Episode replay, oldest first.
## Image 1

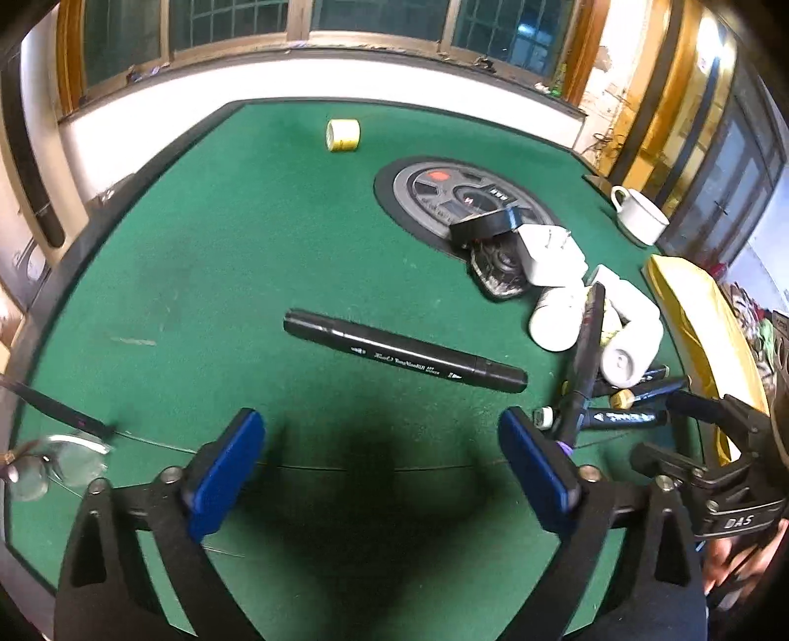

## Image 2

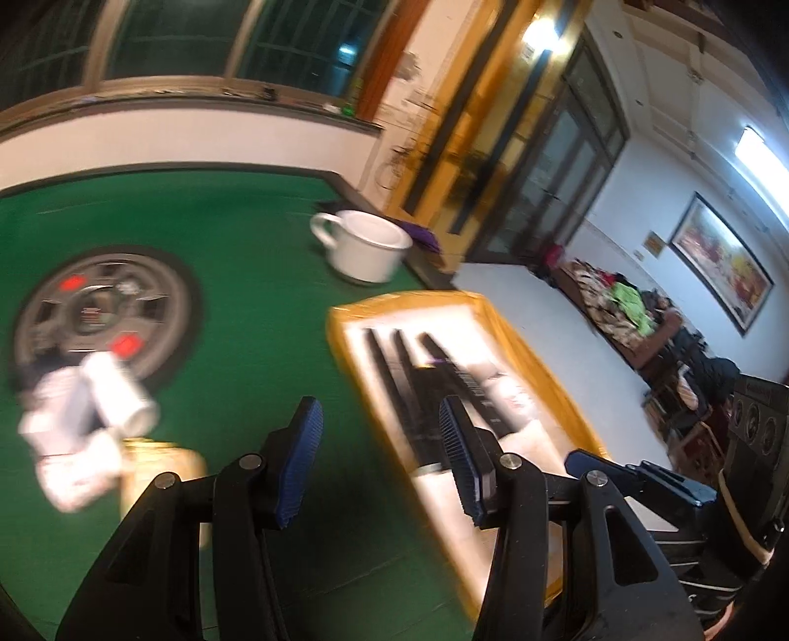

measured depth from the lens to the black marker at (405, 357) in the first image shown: 16.1 cm.
